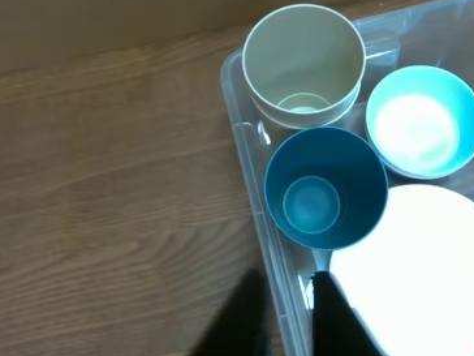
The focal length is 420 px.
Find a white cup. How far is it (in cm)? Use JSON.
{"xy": [304, 56], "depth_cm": 38.5}
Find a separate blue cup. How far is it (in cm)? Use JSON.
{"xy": [326, 181], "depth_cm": 47.1}
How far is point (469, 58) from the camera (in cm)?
45.5
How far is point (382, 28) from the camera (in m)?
0.40
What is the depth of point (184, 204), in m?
0.49
